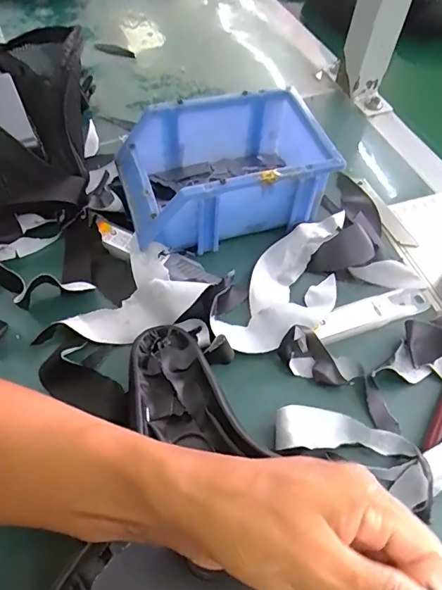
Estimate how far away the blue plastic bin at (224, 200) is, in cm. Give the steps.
Edges: (116, 167), (345, 167)
Real size ~ 20.7 cm
Size in pixels = 345 - 116 = 229 px
Focal length ~ 450 px
Distance = focal length * real size / size in pixels = 450 * 20.7 / 229 = 40.7 cm
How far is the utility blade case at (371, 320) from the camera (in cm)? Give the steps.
Edges: (313, 330), (424, 295)
Real size ~ 9.7 cm
Size in pixels = sqrt((424 - 313)**2 + (330 - 295)**2) = 116 px
Distance = focal length * real size / size in pixels = 450 * 9.7 / 116 = 37.6 cm
